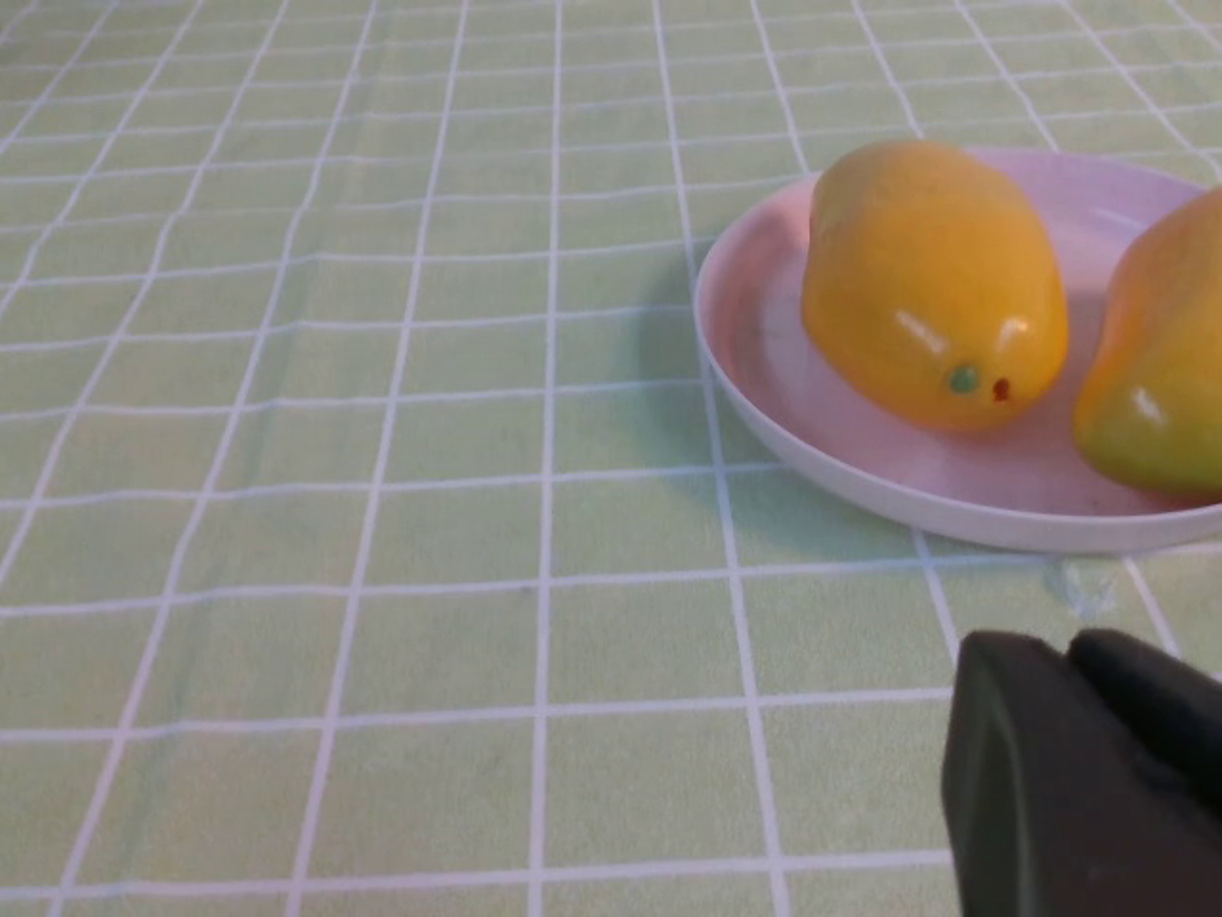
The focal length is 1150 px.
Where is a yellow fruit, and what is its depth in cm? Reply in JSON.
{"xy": [934, 277], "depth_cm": 29.0}
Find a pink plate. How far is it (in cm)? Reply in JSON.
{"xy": [764, 365], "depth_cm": 35.5}
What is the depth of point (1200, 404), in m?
0.270
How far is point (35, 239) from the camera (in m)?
0.450
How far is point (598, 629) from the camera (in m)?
0.285
